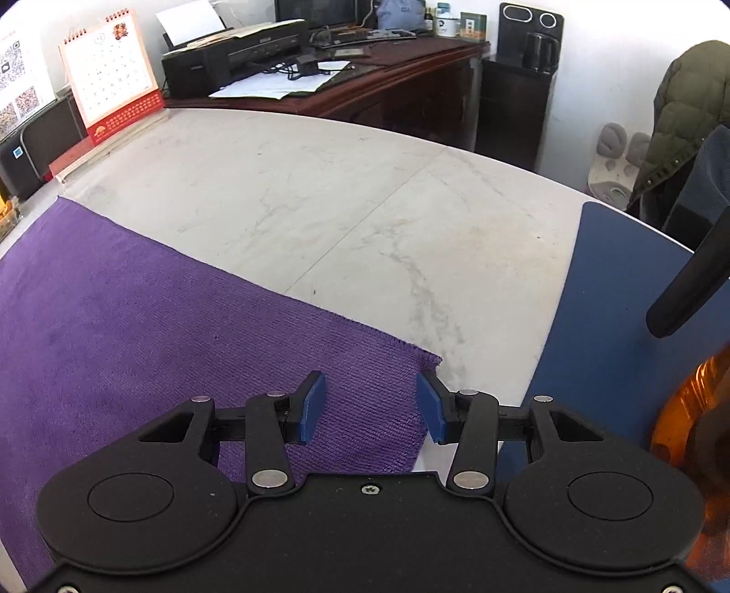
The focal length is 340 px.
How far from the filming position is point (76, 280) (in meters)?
0.240

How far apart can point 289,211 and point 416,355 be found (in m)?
0.166

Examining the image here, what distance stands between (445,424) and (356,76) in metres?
0.778

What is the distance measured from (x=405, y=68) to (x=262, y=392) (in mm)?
907

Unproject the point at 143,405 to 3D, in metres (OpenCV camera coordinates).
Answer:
(-0.133, 0.065, 0.162)

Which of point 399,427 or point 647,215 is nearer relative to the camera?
point 399,427

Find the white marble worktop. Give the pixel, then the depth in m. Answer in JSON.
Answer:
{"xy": [346, 191], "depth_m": 0.285}

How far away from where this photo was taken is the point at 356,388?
0.168 meters

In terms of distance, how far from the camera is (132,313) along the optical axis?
0.684 ft

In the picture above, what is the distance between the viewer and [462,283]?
0.690ft

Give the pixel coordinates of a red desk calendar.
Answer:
(112, 73)

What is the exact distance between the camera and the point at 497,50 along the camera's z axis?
1189 mm

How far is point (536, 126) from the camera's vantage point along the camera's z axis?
1199 mm

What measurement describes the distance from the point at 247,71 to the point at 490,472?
95.6 cm

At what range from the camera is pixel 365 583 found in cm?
3.4

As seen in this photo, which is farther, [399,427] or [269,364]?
[269,364]

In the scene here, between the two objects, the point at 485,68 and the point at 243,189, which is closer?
the point at 243,189

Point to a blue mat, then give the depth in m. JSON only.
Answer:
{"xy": [606, 329], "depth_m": 0.179}

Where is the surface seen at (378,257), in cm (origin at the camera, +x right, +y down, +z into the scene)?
(0.6, -2.6, 23.0)

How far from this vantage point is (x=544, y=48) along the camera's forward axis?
96.9 cm
